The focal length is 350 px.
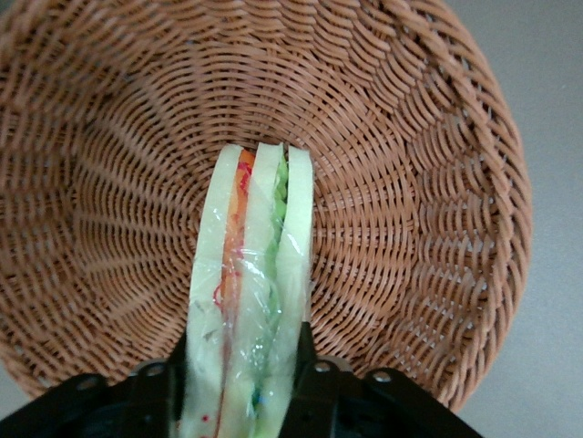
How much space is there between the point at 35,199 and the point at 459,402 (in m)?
0.26

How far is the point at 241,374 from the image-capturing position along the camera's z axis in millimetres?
133

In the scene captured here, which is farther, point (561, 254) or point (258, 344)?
point (561, 254)

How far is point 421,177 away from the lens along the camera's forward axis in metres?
0.20

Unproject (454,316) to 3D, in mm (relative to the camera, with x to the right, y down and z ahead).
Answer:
(82, 47, 181)

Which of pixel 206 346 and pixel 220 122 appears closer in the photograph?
pixel 206 346

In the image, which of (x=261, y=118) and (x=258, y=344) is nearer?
(x=258, y=344)

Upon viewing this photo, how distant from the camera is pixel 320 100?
0.643ft

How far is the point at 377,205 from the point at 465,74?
3.14 inches

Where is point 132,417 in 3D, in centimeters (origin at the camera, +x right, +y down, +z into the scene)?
(-4.0, 4.7, 8.6)

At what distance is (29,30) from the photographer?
16.4cm

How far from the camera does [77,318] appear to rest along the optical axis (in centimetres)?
22.4

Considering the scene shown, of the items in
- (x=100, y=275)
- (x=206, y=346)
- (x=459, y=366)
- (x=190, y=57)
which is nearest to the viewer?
(x=206, y=346)

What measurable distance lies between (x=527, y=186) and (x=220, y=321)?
14.2 centimetres

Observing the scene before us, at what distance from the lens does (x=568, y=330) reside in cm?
21.9

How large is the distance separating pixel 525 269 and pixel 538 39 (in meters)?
0.13

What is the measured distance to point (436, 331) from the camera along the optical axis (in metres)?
0.19

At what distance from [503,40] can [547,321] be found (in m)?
0.17

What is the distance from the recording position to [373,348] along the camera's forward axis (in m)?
0.22

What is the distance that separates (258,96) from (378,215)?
0.317 feet

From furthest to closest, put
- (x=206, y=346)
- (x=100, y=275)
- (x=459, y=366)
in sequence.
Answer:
1. (x=100, y=275)
2. (x=459, y=366)
3. (x=206, y=346)

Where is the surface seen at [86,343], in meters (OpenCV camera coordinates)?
(-0.131, 0.076, 0.222)

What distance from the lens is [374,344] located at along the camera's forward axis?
8.54 inches
